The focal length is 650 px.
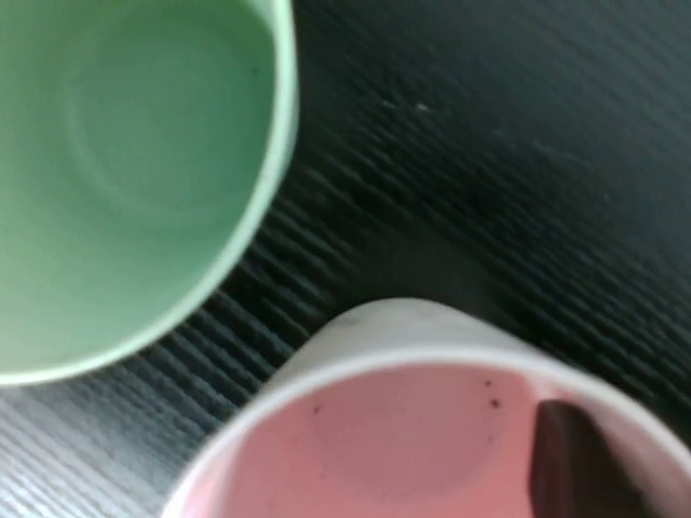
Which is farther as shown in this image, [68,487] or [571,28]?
[68,487]

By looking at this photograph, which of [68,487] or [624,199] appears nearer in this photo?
[624,199]

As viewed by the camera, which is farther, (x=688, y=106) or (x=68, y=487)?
(x=68, y=487)

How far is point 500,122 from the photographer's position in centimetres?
17.2

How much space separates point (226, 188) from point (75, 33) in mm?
56

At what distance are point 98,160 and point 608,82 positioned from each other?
0.446 ft

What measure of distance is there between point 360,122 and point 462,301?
0.184 feet

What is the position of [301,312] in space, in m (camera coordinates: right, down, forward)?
(-0.010, 0.013, 0.182)

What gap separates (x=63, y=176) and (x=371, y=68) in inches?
3.38

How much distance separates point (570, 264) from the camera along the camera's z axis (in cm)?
17.6

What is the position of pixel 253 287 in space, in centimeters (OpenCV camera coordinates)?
(-2.3, 0.6, 18.1)

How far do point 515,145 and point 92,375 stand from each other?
13.4 centimetres

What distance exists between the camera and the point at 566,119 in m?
0.17

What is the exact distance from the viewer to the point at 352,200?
6.94 inches

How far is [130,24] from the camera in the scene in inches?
6.81

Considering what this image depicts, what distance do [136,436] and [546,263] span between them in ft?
0.41

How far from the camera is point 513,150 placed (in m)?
0.17

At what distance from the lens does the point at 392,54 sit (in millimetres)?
170

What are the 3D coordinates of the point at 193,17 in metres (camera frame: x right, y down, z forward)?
(-0.037, -0.065, 0.171)

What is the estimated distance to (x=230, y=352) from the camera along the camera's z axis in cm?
18.3

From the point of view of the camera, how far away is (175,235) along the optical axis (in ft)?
0.58
